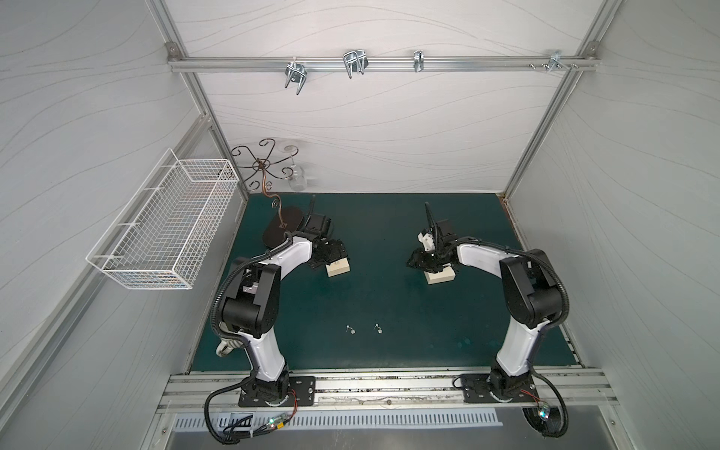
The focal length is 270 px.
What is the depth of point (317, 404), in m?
0.734
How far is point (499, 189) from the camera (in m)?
1.311
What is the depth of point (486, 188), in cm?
126.9
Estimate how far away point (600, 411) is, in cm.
73.0
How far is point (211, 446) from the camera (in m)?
0.673
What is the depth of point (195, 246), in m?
0.621
